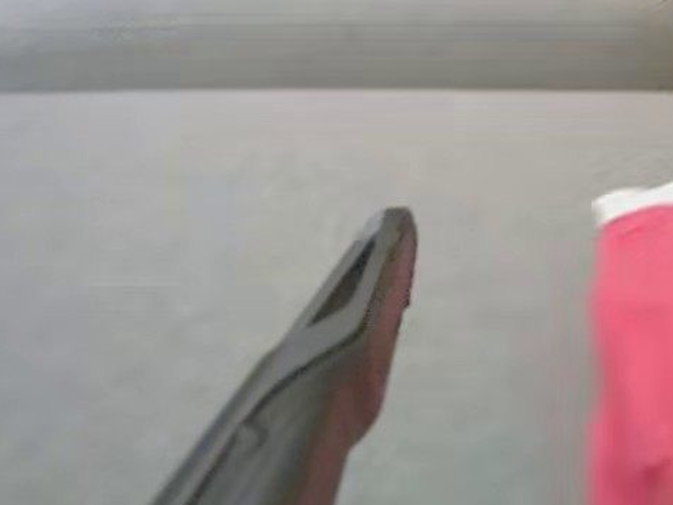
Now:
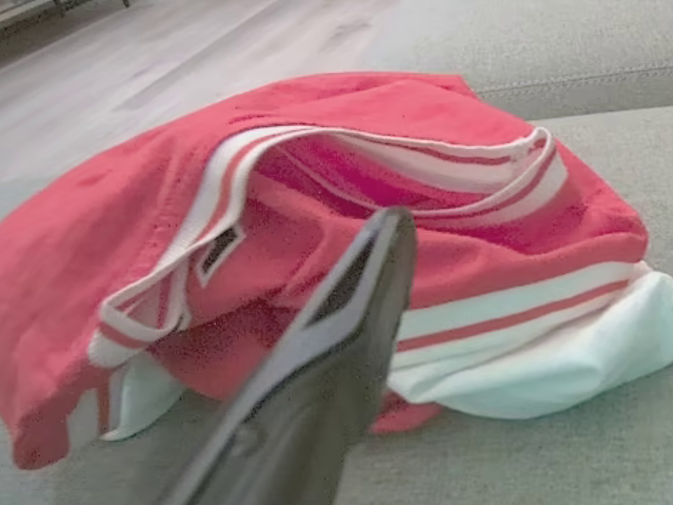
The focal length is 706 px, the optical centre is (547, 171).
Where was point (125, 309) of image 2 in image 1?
out of view
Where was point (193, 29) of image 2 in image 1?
out of view
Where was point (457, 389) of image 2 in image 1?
out of view
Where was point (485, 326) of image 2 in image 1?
out of view
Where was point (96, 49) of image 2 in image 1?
out of view
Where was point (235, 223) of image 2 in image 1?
out of view
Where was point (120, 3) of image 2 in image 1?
out of view
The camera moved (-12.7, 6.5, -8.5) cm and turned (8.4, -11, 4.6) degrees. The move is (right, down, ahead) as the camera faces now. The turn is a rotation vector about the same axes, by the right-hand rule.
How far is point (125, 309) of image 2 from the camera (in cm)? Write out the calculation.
Match in image 1: out of view, so can't triangulate
Depth ≈ 18.3 cm
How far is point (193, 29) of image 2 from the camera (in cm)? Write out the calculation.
Match in image 1: out of view, so can't triangulate
Depth ≈ 232.2 cm
